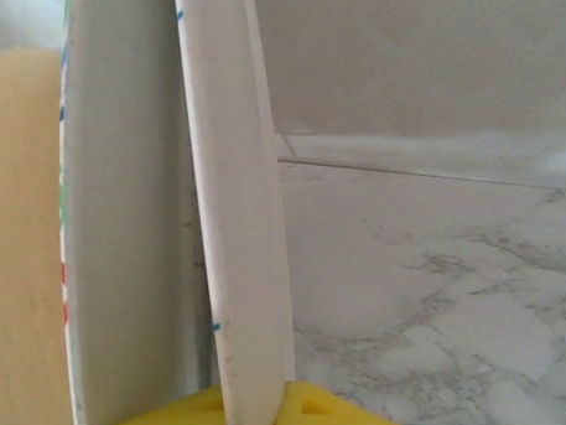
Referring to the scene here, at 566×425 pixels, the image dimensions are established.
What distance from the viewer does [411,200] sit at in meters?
0.330

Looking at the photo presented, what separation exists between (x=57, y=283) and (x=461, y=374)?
20.7 centimetres

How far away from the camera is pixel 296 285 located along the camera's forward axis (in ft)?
1.023

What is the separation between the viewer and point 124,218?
7.9 cm

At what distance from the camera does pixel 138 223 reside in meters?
0.082

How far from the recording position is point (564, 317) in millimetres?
260

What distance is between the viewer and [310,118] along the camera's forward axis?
0.337 metres

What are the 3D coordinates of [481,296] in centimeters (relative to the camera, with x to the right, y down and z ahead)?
(11.1, 4.7, 27.8)

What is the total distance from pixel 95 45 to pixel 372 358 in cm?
23.8

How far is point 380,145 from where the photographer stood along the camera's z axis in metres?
0.334

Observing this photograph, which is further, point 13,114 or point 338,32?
point 338,32

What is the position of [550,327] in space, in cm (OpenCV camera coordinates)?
(13.9, 6.0, 25.8)

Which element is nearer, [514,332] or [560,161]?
[514,332]

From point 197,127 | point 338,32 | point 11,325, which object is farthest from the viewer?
point 338,32

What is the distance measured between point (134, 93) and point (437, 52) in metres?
0.220

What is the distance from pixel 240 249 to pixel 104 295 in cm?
2.3

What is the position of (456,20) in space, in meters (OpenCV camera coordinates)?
(0.085, -0.094, 0.244)

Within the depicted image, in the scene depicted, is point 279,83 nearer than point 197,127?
No

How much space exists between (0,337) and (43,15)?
30.0 cm

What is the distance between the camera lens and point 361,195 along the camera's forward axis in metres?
0.344

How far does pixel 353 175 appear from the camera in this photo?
1.170ft

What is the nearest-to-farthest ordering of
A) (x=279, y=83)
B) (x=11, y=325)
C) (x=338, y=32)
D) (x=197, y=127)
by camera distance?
1. (x=197, y=127)
2. (x=11, y=325)
3. (x=338, y=32)
4. (x=279, y=83)
